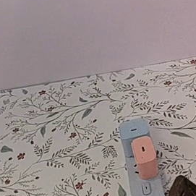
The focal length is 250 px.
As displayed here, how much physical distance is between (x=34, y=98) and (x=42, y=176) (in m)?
0.238

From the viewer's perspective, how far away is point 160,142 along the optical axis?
40.0 cm

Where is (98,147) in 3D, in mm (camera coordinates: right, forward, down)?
(2, 429, 86)

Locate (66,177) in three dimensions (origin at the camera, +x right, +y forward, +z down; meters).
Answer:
(-0.050, 0.394, 0.133)

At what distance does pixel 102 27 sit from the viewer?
51.7cm

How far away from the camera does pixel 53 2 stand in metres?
0.483

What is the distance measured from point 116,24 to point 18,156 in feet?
1.108

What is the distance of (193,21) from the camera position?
1.614 feet

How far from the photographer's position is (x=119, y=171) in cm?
37.9

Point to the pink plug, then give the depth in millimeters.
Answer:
[142, 158], 306 millimeters

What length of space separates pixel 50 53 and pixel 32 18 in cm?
9.7

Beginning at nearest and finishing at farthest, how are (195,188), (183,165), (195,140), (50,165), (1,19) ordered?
1. (195,188)
2. (183,165)
3. (195,140)
4. (50,165)
5. (1,19)

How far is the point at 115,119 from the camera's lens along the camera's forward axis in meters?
0.468

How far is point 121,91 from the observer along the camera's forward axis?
0.526 metres

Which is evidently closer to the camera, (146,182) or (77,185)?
(146,182)

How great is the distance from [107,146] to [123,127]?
0.080 m

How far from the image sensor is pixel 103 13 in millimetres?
495

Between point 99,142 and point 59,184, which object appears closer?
point 59,184
